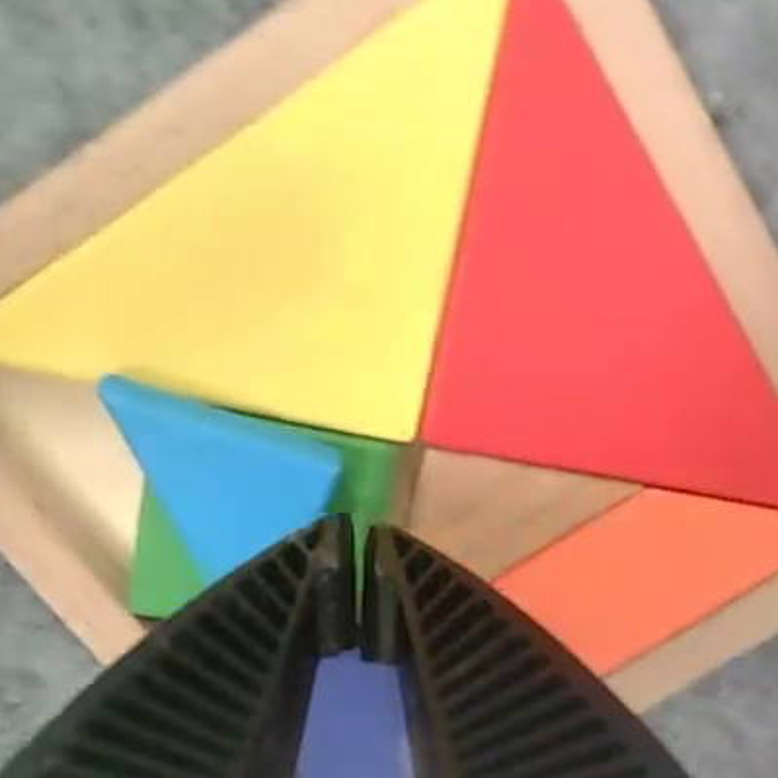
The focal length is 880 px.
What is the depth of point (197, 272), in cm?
12.4
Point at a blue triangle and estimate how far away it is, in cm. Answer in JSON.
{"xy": [238, 482], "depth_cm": 12.4}
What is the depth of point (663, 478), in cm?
13.5
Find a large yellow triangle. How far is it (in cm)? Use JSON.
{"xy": [273, 281], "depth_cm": 12.5}
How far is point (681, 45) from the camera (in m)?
0.127
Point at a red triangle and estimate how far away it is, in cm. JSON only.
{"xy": [593, 353], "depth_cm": 12.9}
